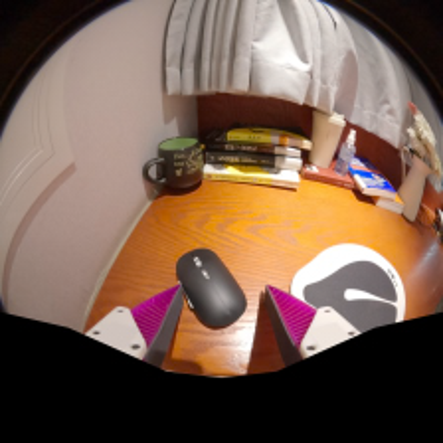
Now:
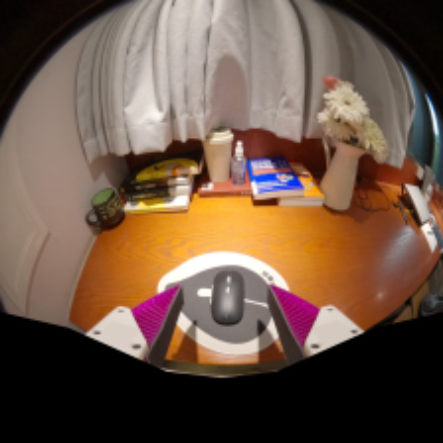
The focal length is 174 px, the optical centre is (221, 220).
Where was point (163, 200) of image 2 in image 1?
[265, 170]
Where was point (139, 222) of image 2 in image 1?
[229, 192]
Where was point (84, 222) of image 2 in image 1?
[139, 173]
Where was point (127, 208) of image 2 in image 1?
[208, 171]
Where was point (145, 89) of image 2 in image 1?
[281, 37]
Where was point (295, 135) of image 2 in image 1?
[395, 141]
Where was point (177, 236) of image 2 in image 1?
[295, 218]
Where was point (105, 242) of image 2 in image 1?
[170, 211]
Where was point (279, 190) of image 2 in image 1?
[381, 189]
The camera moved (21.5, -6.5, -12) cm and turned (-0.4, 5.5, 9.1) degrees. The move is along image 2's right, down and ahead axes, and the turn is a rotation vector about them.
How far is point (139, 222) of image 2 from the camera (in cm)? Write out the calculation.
In image 1: (229, 192)
Lens distortion: too large to triangulate
Depth by eye ~ 47.0 cm
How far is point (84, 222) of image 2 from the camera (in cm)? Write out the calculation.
In image 1: (139, 173)
Lens distortion: too large to triangulate
Depth by eye ~ 38.3 cm
